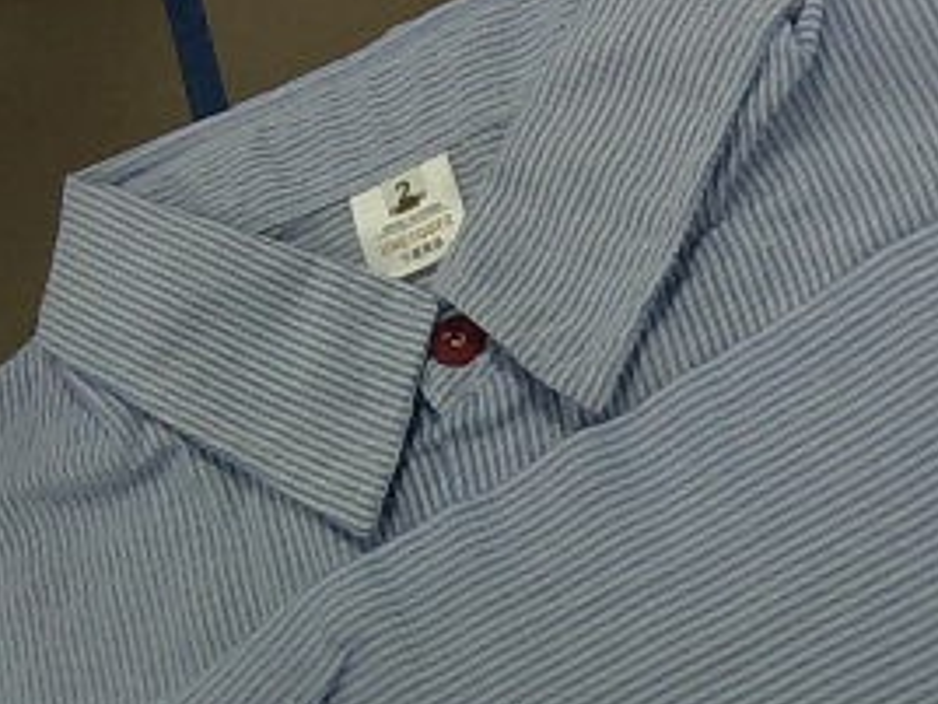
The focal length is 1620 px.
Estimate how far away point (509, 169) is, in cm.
35.5
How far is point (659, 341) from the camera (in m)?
0.34
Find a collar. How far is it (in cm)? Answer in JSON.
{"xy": [610, 54], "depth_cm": 34.8}
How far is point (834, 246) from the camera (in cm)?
33.1
